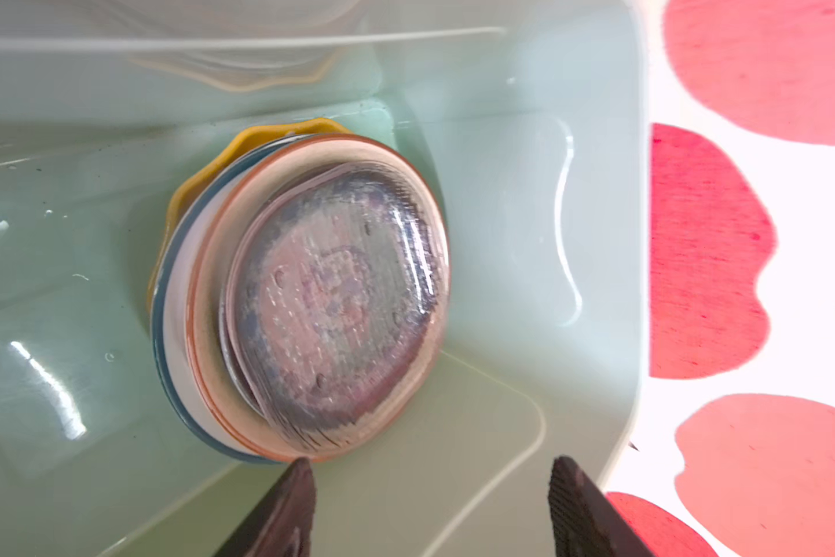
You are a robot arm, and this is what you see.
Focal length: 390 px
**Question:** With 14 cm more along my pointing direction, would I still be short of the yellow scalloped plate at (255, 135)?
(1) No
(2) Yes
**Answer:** 2

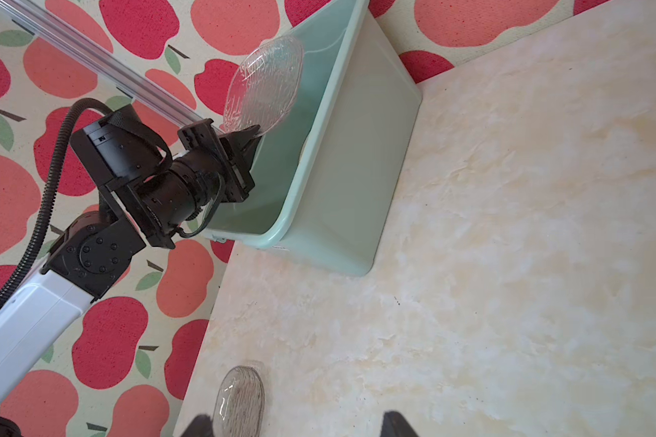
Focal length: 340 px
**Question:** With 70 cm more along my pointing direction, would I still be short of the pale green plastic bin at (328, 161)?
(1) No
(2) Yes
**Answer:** 1

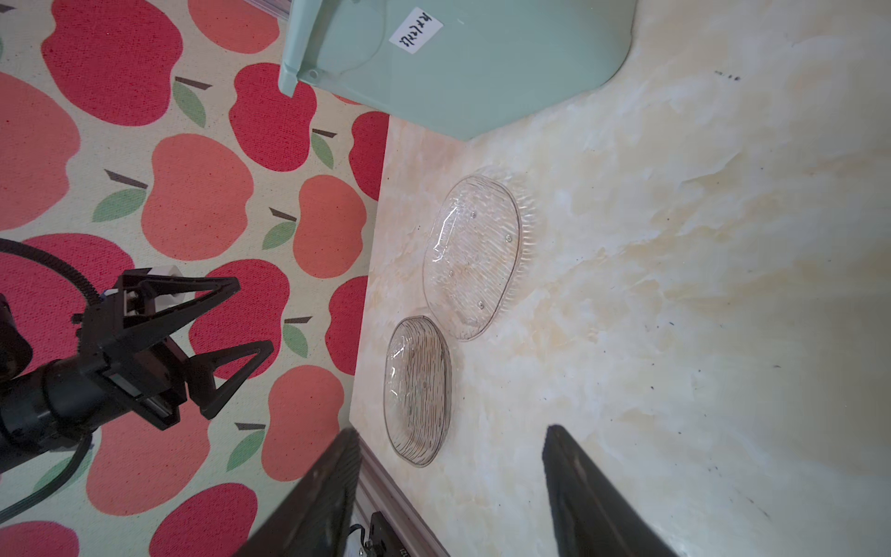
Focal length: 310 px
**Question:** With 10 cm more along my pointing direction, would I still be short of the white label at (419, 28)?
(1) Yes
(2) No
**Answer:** 1

